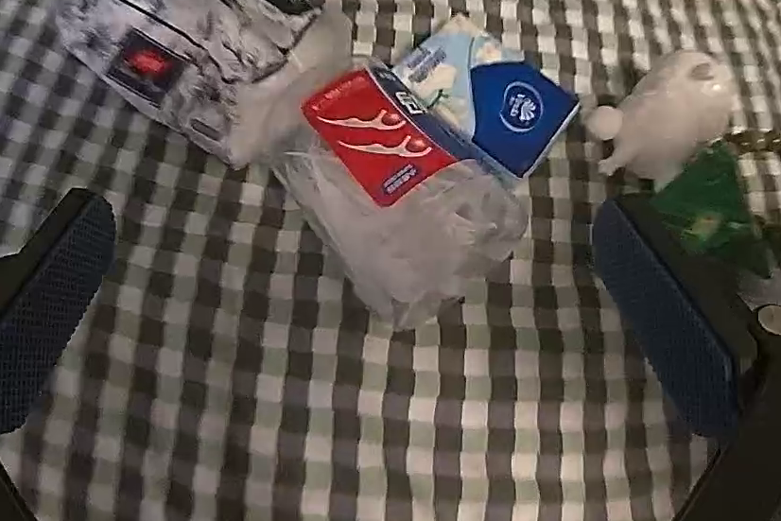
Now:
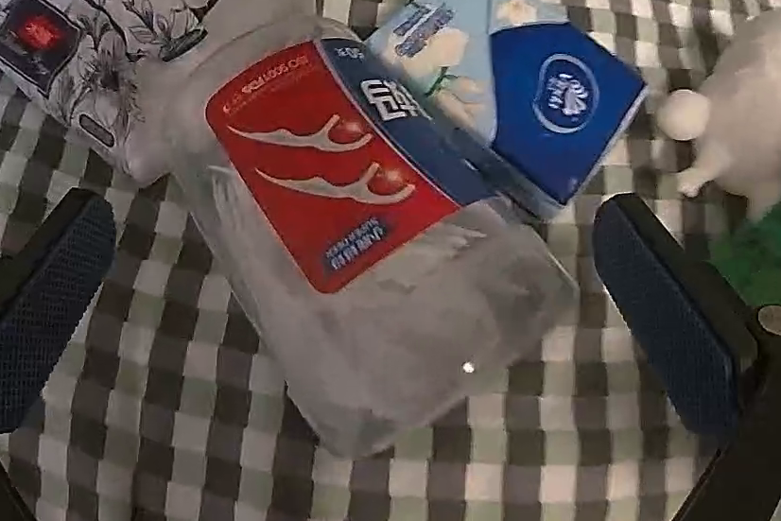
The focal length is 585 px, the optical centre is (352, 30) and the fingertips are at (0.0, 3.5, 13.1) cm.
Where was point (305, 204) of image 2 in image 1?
[370, 159]
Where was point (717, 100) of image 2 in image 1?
[628, 112]
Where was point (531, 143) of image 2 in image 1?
[497, 138]
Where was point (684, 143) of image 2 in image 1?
[605, 142]
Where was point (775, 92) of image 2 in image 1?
[671, 106]
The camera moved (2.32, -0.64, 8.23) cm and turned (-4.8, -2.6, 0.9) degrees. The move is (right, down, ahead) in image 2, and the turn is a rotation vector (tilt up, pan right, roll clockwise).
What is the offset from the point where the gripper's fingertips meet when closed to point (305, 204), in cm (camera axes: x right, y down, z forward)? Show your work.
Match in image 1: (370, 159)
Lens distortion: small
With the camera's turn undone = (370, 159) rotated by (4.8, 2.6, -0.9) degrees = (398, 108)
Parallax in y = 108 − 204 = -96 px
Pixels from centre = 108 − 30 = 78 px
Depth = (focal length × move down − pixels from centre × move ahead) / parallax = (585 × (-0.64) − 78 × 8.23) / (-96) = (-374.4 − 641.94) / (-96) = -1016.34 / (-96) = 10.6 cm
Right of the camera ≈ -0.9 cm
Down from the camera ≈ 3.3 cm
Offset = (right, down, depth) − fingertips = (-0.9, 3.3, 10.6) − (0.0, 3.5, 13.1) = (-0.9, -0.2, -2.5) cm
Is that point where the fingertips would close? yes
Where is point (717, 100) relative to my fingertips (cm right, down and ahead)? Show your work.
Match in image 1: (628, 112)
Lens distortion: too large to triangulate
Depth by eye ≈ 15.0 cm
Right of the camera ≈ 11.0 cm
Down from the camera ≈ 2.1 cm
Offset = (right, down, depth) − fingertips = (11.0, 2.1, 15.0) − (0.0, 3.5, 13.1) = (11.0, -1.4, 1.9) cm
Is that point where the fingertips would close? no
